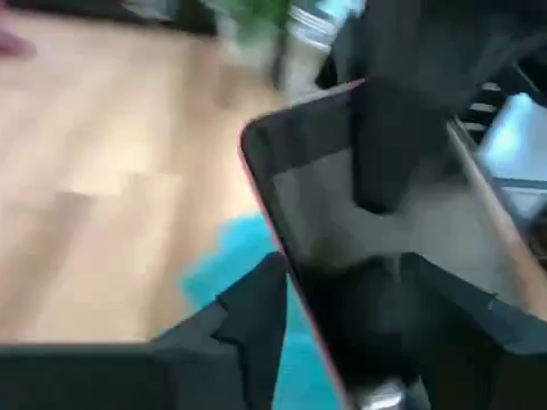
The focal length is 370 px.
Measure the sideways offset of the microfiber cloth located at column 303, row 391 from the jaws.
16mm to the left
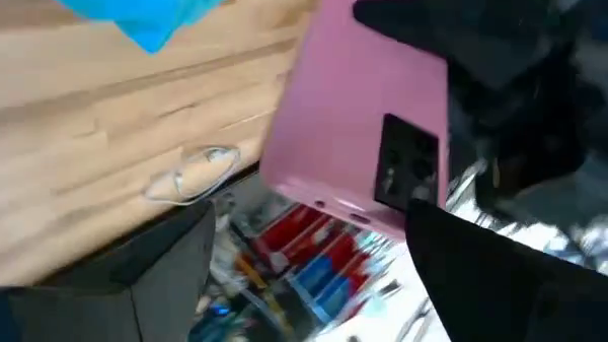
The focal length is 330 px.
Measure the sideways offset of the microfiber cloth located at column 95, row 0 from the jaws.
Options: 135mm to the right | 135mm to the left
135mm to the left
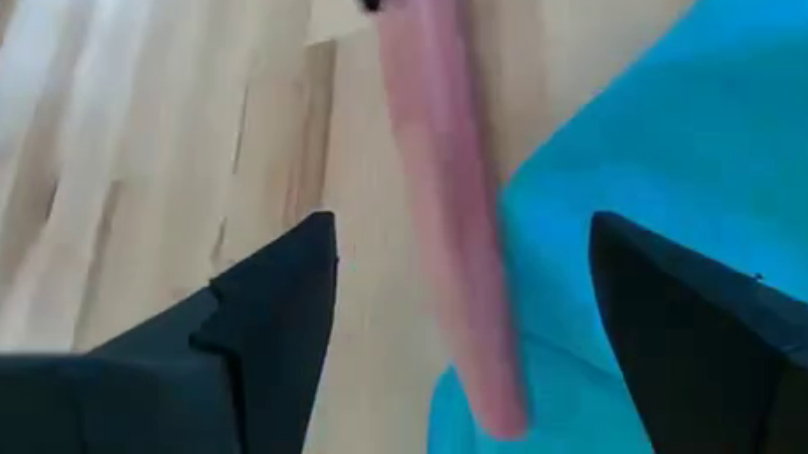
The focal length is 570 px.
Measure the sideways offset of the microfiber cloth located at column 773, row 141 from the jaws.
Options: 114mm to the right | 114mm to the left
114mm to the right
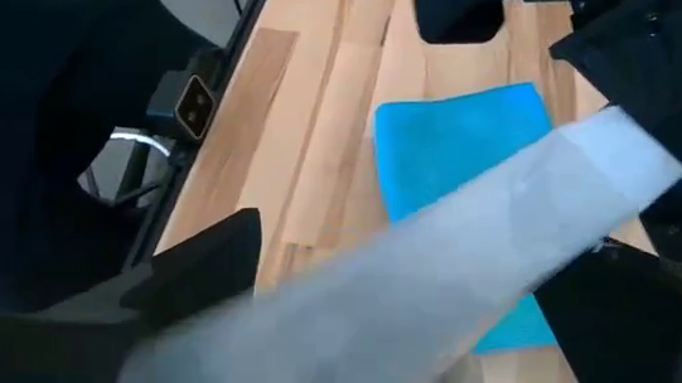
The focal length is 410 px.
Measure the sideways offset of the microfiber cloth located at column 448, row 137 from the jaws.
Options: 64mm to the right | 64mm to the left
64mm to the right
